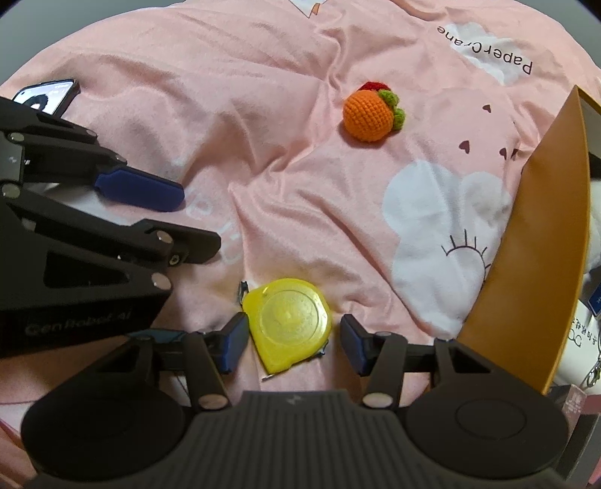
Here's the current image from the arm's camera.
Any idea how far point <195, 69> is from point <231, 91>?
(a) 1.8 cm (b) 3.6 cm
Answer: b
What's the z-distance of point <520, 134> from the camera?
(a) 20.6 cm (b) 35.1 cm
Answer: a
Checking: how far is point <111, 180> from my camera right now?
(a) 5.1 cm (b) 23.5 cm (c) 11.0 cm
Answer: c
Can you measure point <241, 109> to point <111, 180>?
(a) 2.1 cm (b) 9.7 cm (c) 3.5 cm (d) 5.8 cm
Answer: b
How far is point <195, 69> from where the picture was taken?
(a) 69.3 cm (b) 15.7 cm (c) 7.5 cm (d) 33.0 cm
Answer: b
Camera distance of point <465, 190>?
(a) 29.1 cm (b) 47.8 cm (c) 10.8 cm (d) 17.8 cm
Answer: d
i need the depth for point <215, 206>
(a) 30.8 cm (b) 16.7 cm
Answer: b
